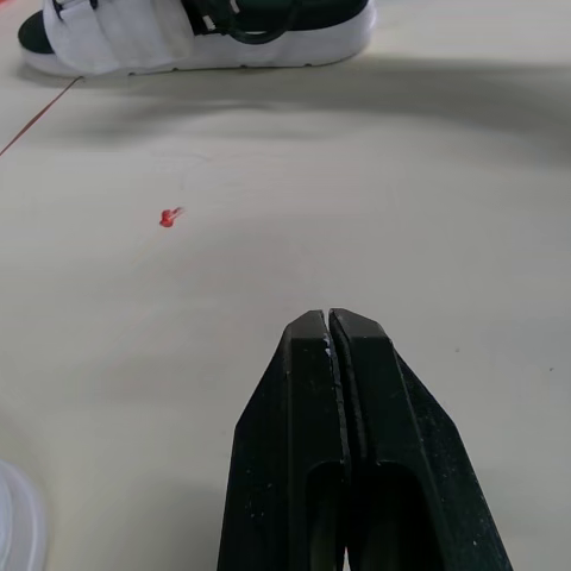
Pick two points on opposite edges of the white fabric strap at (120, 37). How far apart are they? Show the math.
Real size ~ 9.3 cm
Opposite edges: (48, 37), (193, 37)
Size in pixels = 193 - 48 = 145 px
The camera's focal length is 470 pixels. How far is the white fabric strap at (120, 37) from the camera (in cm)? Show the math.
Distance from the camera = focal length * real size / size in pixels = 470 * 9.3 / 145 = 30.1 cm
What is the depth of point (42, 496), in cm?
13.2
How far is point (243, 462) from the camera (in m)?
0.062
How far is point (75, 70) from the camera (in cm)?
31.1
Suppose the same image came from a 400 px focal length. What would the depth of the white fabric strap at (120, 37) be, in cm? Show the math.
Distance from the camera = focal length * real size / size in pixels = 400 * 9.3 / 145 = 25.7 cm
